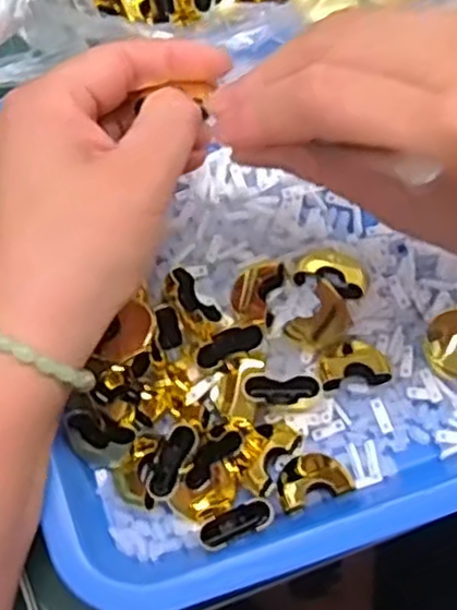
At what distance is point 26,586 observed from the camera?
30.6 cm

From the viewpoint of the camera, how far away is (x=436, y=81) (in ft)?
0.726

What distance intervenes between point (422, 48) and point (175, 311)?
142mm

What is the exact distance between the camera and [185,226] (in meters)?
0.347

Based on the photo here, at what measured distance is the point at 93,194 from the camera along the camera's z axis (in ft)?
0.857

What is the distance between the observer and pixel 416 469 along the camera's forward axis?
12.68 inches

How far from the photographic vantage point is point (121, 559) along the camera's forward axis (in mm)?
305

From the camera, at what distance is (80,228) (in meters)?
0.259

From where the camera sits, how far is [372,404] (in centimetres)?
32.7

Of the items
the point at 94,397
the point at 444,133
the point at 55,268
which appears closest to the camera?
the point at 444,133

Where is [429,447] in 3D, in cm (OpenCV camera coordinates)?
(8.2, 5.9, 32.5)

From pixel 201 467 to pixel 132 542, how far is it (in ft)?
0.137

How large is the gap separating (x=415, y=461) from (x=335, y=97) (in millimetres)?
164

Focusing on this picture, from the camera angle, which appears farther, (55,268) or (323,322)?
(323,322)

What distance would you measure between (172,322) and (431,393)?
0.109m

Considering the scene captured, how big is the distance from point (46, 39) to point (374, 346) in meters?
0.201

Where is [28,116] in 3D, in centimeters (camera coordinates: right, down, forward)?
(-6.7, -6.3, 26.4)

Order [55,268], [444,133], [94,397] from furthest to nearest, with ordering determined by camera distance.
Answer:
[94,397] > [55,268] > [444,133]

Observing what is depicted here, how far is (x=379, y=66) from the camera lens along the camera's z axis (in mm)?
226

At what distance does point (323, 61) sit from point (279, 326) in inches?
4.85

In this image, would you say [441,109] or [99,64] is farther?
[99,64]

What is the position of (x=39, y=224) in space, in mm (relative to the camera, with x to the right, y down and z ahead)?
(-62, -26, 257)

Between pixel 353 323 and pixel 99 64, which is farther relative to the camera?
pixel 353 323
